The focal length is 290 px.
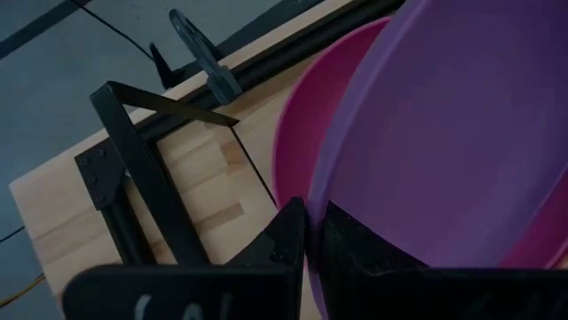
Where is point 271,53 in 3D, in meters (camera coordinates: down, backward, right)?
(-0.099, -0.259, -0.013)

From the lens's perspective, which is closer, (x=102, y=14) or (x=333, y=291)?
(x=333, y=291)

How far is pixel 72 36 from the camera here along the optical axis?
1268mm

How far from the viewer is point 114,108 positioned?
10.9 cm

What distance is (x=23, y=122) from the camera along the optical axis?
1.309 metres

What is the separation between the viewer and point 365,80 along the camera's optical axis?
8.0 cm

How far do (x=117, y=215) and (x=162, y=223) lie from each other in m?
0.216

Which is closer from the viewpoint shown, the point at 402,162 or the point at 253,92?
the point at 402,162

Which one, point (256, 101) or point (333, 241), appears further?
point (256, 101)

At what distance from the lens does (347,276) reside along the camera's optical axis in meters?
0.067

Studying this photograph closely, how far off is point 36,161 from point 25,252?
42.0 centimetres

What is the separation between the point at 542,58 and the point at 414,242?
108 millimetres

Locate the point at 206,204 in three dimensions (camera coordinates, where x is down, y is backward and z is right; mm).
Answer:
(41, -286, -79)

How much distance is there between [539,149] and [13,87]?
1.848 metres

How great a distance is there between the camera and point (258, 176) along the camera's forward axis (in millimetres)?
278

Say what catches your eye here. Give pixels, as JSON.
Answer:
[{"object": "pink plate", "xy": [305, 146]}]

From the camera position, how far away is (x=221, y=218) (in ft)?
0.931

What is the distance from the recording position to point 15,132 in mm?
1315
